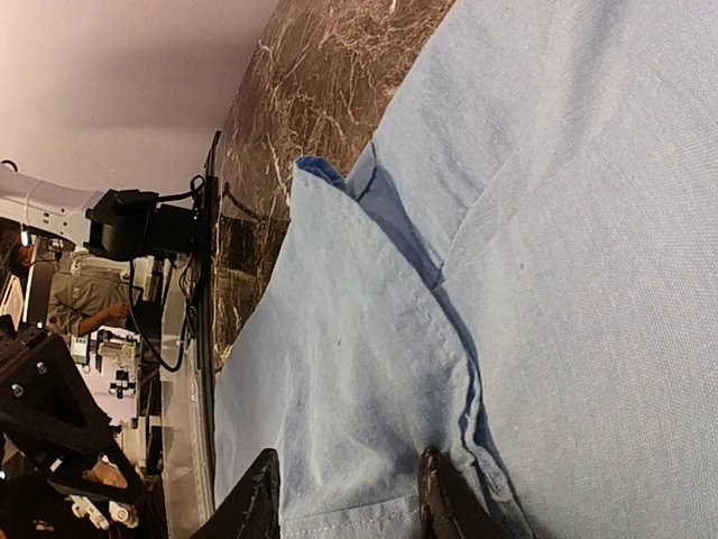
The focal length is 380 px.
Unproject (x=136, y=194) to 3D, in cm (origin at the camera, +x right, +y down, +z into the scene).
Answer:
(-26.8, -9.5, 42.8)

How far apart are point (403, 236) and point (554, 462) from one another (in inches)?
3.20

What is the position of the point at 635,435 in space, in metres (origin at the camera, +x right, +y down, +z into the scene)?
(0.052, 0.030, 0.052)

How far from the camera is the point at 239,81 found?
54.1cm

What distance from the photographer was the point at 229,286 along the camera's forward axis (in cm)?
32.8

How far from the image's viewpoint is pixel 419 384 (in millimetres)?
104

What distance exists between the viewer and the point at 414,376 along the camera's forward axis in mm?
105

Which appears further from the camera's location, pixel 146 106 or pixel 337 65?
pixel 146 106

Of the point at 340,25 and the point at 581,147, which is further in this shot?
the point at 340,25

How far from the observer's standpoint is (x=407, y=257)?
4.69 inches

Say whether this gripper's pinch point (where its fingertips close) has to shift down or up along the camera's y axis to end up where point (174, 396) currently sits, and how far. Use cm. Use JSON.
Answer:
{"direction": "down", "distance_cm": 15.7}

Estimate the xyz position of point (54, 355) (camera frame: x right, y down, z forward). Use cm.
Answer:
(-17.3, 5.0, 17.6)

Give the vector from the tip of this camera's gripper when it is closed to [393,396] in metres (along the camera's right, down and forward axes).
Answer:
(0.013, -0.014, 0.017)

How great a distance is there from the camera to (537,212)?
0.263 ft

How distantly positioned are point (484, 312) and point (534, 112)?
0.053m

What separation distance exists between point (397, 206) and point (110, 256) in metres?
0.432

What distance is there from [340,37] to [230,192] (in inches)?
8.97

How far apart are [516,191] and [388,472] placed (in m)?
0.087

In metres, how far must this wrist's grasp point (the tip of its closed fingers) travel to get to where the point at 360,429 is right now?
0.026

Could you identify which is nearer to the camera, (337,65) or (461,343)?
(461,343)

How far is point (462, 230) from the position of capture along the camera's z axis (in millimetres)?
102

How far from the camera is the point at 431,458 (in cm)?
8.4

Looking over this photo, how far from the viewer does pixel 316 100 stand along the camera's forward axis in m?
0.221

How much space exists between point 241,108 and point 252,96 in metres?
0.052

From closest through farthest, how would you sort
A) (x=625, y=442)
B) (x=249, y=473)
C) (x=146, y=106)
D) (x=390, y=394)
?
(x=625, y=442), (x=249, y=473), (x=390, y=394), (x=146, y=106)

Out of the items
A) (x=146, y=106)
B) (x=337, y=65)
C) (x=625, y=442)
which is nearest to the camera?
(x=625, y=442)

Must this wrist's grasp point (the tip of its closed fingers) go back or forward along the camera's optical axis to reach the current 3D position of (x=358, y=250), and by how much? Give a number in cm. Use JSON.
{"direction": "forward", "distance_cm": 4.4}
